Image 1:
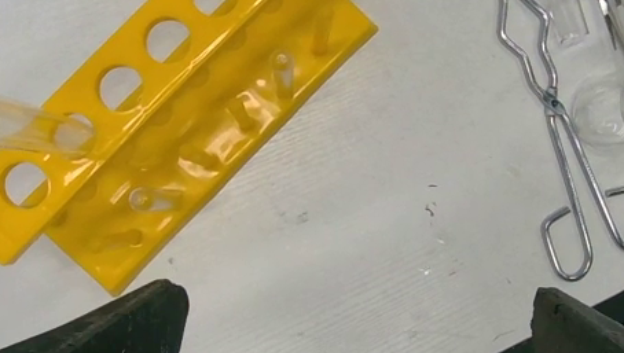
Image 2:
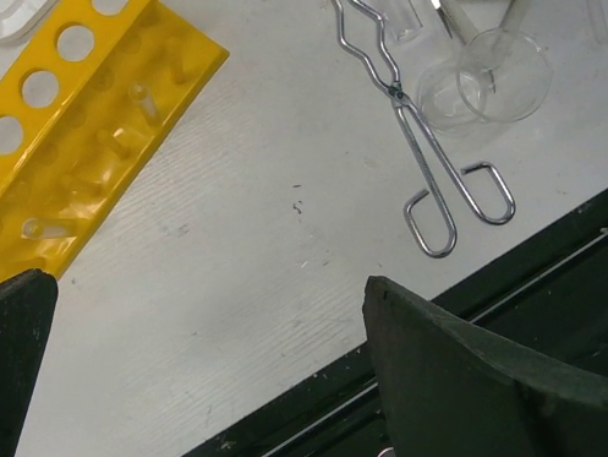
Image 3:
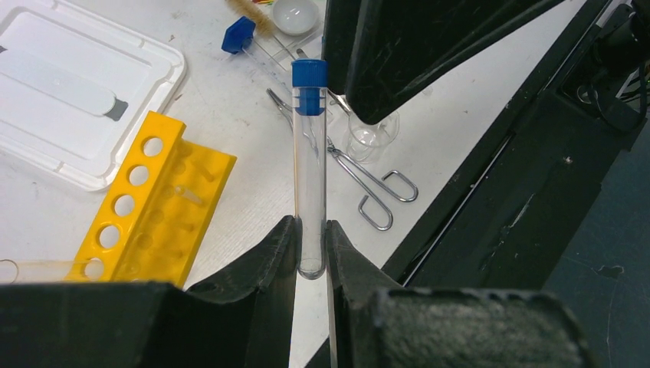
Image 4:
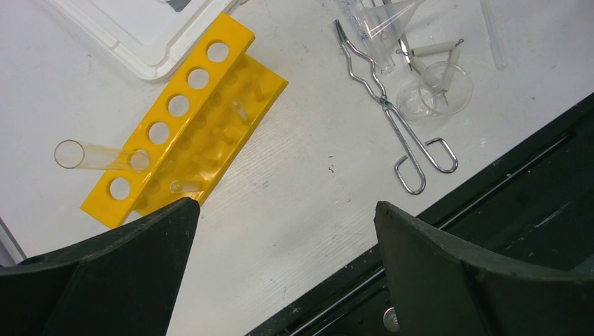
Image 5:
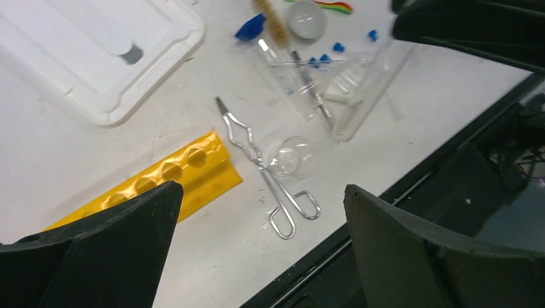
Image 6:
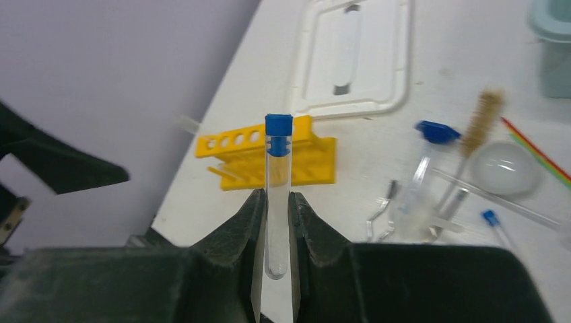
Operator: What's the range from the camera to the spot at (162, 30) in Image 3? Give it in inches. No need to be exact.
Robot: 18
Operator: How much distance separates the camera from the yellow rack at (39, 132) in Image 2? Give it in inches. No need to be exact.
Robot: 11
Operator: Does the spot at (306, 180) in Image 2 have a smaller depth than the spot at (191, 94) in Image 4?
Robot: no
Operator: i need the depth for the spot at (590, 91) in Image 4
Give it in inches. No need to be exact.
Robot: 15
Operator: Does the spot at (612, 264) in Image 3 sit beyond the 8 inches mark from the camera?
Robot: yes
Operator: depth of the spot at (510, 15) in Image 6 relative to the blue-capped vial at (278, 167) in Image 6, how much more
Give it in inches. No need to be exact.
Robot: 11
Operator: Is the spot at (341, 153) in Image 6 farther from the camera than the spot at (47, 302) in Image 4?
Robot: yes
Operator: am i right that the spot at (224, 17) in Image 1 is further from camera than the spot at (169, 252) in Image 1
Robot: no
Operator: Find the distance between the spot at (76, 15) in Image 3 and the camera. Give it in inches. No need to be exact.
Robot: 18
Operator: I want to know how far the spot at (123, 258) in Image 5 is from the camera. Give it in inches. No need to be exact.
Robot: 4
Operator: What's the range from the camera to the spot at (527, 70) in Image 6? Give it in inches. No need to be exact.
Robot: 15
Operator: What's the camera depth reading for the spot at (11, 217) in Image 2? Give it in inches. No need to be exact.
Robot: 13
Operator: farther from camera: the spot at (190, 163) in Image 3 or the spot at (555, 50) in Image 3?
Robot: spot at (555, 50) in Image 3
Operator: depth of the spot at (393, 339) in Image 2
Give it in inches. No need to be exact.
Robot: 5
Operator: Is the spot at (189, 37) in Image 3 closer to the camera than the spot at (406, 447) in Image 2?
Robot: no
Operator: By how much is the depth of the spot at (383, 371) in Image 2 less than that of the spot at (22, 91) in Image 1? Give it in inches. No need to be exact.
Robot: 10
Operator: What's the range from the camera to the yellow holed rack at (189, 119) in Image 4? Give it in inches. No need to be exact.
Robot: 11
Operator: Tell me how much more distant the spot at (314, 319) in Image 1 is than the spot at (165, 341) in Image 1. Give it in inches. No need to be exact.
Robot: 10
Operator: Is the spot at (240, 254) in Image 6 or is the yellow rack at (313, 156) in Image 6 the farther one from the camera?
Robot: yellow rack at (313, 156) in Image 6
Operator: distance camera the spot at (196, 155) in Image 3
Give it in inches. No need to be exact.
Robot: 16
